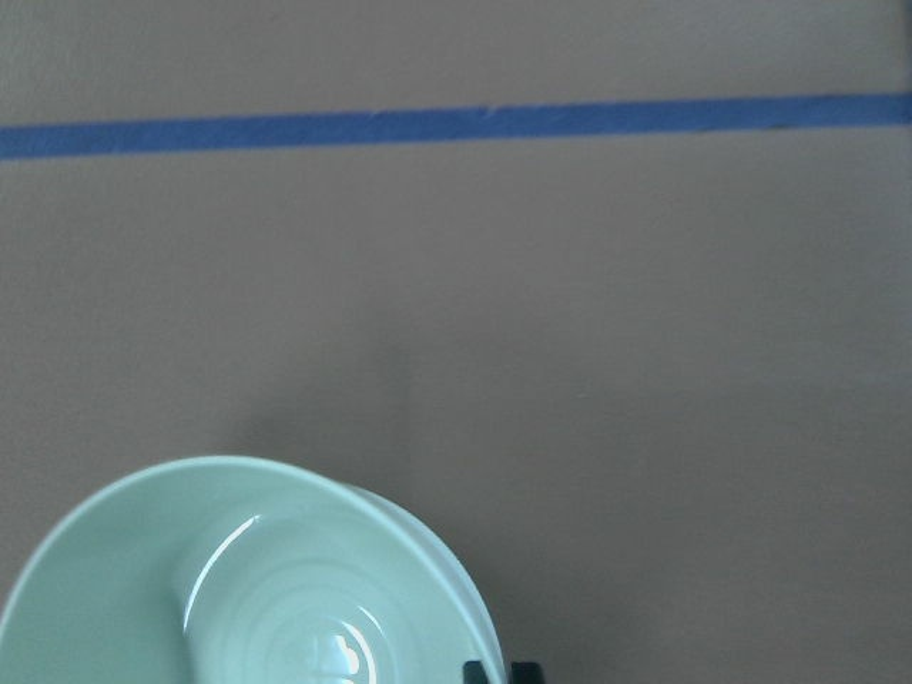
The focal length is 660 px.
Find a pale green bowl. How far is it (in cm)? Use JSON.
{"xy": [214, 569], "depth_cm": 18.2}
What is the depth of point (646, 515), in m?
0.187
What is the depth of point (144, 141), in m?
0.189
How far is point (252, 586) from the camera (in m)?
0.183
